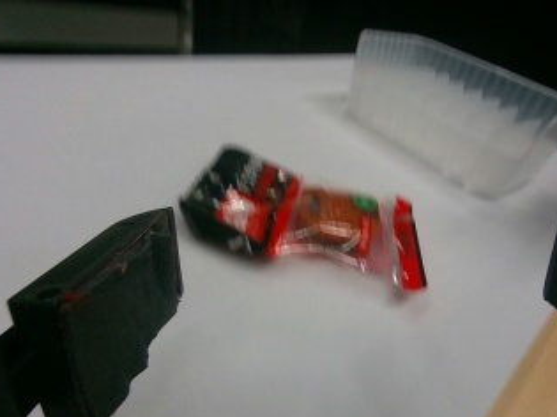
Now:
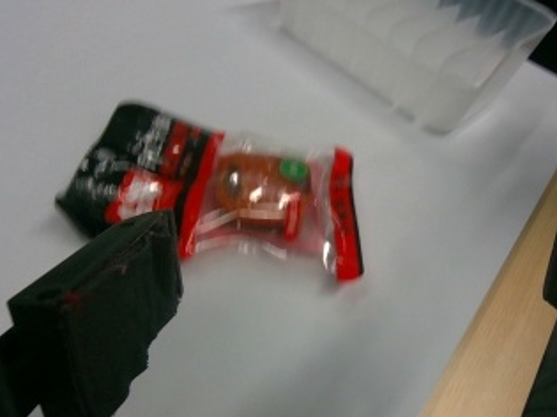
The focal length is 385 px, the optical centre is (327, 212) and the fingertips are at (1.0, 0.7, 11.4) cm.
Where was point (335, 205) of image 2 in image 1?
[398, 235]
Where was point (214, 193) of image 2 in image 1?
[299, 213]
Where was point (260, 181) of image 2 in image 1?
[337, 207]
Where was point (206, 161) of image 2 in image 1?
[291, 191]
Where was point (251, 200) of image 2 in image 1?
[330, 220]
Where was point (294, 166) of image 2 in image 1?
[365, 201]
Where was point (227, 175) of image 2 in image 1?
[309, 201]
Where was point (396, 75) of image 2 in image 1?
[448, 146]
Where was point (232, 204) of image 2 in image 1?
[314, 221]
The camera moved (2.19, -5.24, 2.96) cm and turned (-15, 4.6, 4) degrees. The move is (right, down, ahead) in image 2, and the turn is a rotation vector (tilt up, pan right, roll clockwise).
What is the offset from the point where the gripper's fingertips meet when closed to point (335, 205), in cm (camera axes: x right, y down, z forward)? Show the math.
In image 1: (398, 235)
Lens distortion: small
Corrected for the turn = (398, 235) rotated by (15, -4.6, -4) degrees = (365, 129)
Shift in y = 129 − 205 = -76 px
Pixels from centre = 129 − 212 = -83 px
Depth = (focal length × move down − pixels from centre × move ahead) ÷ shift = (385 × (-5.24) − (-83) × 2.96) ÷ (-76) = (-2017.4 − (-245.68)) ÷ (-76) = -1771.72 ÷ (-76) = 23.3 cm
Right of the camera = (x − centre x) × depth ÷ focal length = (335 − 327) × 23.3 ÷ 385 = 0.5 cm
Down from the camera = (y − centre y) × depth ÷ focal length = (205 − 212) × 23.3 ÷ 385 = -0.4 cm
From the fingertips = (right, down, depth) − fingertips = (0.5, -0.4, 23.3) − (1.0, 0.7, 11.4) = (-0.5, -1.1, 11.9) cm
Between the fingers? no
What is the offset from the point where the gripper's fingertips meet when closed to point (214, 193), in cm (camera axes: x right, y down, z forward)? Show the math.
In image 1: (299, 213)
Lens distortion: small
Corrected for the turn = (299, 213) rotated by (15, -4.6, -4) degrees = (263, 113)
Shift in y = 113 − 193 = -80 px
Pixels from centre = 113 − 212 = -99 px
Depth = (focal length × move down − pixels from centre × move ahead) ÷ shift = (385 × (-5.24) − (-99) × 2.96) ÷ (-80) = (-2017.4 − (-293.04)) ÷ (-80) = -1724.36 ÷ (-80) = 21.6 cm
Right of the camera = (x − centre x) × depth ÷ focal length = (214 − 327) × 21.6 ÷ 385 = -6.3 cm
Down from the camera = (y − centre y) × depth ÷ focal length = (193 − 212) × 21.6 ÷ 385 = -1.1 cm
From the fingertips = (right, down, depth) − fingertips = (-6.3, -1.1, 21.6) − (1.0, 0.7, 11.4) = (-7.3, -1.8, 10.2) cm
Between the fingers? no
